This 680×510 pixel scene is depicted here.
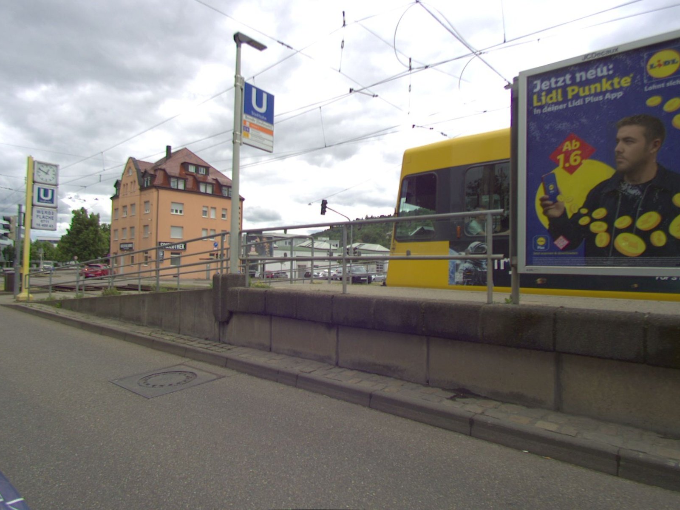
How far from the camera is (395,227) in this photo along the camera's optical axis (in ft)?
25.2

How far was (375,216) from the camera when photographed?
5.01 m

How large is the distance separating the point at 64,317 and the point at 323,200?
21.1m

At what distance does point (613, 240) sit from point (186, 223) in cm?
5907

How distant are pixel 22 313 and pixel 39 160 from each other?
6056mm

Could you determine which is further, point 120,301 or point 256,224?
point 120,301

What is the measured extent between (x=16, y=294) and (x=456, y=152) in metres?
16.0

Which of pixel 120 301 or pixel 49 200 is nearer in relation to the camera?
pixel 120 301

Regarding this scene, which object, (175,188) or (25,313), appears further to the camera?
(175,188)

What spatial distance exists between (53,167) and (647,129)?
1679cm

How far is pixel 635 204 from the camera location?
11.4 feet

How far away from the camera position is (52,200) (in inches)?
566

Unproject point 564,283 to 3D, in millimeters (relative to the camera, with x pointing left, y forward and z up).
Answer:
(-3048, 5962, -371)

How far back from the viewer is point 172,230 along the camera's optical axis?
185ft

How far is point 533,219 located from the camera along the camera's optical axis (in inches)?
156

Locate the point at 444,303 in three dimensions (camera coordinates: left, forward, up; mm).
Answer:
(-1022, 4230, -458)

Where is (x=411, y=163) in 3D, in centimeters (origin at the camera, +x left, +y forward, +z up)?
(-124, 755, 156)

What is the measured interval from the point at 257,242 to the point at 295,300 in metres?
47.9

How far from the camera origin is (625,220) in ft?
11.5

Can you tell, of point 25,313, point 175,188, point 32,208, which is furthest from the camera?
point 175,188

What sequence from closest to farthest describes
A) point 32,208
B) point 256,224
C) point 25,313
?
point 256,224
point 25,313
point 32,208

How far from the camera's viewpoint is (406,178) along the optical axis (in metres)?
7.66

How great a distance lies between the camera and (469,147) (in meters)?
6.88
